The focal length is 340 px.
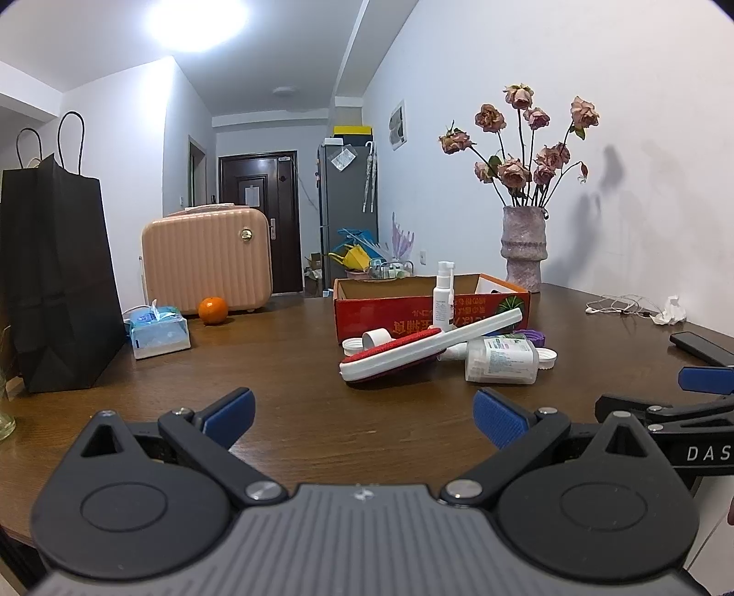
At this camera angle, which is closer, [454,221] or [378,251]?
[454,221]

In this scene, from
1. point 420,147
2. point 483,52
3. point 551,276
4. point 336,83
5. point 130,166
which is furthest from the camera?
point 336,83

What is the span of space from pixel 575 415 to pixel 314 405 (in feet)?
0.871

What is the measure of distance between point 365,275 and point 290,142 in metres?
2.975

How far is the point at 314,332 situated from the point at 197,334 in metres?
0.228

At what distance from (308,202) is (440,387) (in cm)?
483.2

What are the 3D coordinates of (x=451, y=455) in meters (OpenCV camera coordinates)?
(0.068, 0.119, 0.250)

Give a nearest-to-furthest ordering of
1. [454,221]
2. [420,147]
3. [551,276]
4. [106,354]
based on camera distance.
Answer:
1. [106,354]
2. [551,276]
3. [454,221]
4. [420,147]

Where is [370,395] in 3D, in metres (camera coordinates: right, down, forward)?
(0.005, 0.096, 0.358)

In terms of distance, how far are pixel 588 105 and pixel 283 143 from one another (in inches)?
185.89

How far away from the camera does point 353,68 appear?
9.245ft

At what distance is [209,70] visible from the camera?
104.33 inches

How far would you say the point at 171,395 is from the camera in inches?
13.77

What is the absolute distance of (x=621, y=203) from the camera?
69.0cm

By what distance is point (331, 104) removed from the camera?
3.791m

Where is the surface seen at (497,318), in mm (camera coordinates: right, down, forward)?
(159, 15, 393)

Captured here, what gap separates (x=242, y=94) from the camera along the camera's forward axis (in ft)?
11.214

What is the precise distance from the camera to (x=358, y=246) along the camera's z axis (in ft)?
9.956

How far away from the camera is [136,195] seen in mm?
2350

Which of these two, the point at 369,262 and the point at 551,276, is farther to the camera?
the point at 369,262

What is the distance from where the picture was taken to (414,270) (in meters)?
2.414

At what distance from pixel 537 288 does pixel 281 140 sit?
15.360ft

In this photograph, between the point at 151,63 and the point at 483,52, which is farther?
the point at 151,63
